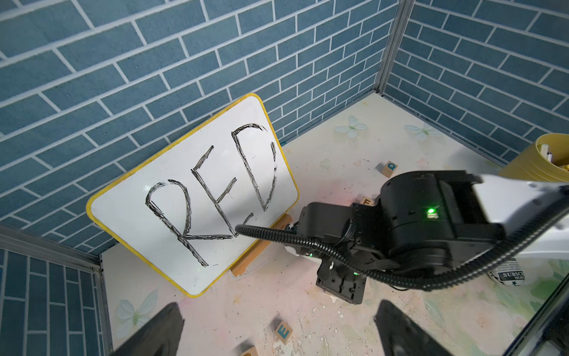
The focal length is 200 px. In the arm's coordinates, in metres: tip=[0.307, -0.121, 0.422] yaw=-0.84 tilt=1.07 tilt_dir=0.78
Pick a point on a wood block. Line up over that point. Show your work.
Wood block: at (283, 331)
Going straight down, the gripper lands at: (296, 328)
Gap right in the picture: about -0.028 m
Gap up in the picture: about -0.006 m
Picture right, in the arm's axes = (cos(yaw), sin(yaw)) = (cos(-0.84), sin(-0.84)) = (0.667, -0.745)
Picture up, in the arm's axes = (-sin(yaw), cos(yaw)) = (0.745, 0.667)
Move = gap right * picture right + gap up * picture up = -0.028 * (0.667, -0.745) + (-0.006) * (0.745, 0.667) = (-0.023, 0.017) m
New position = tip + move = (0.307, -0.121) + (-0.023, 0.017) = (0.284, -0.104) m
Length of the move = sqrt((-0.023)^2 + 0.017^2) = 0.029 m
Already lined up (within 0.02 m)? 0.029 >= 0.02, so no
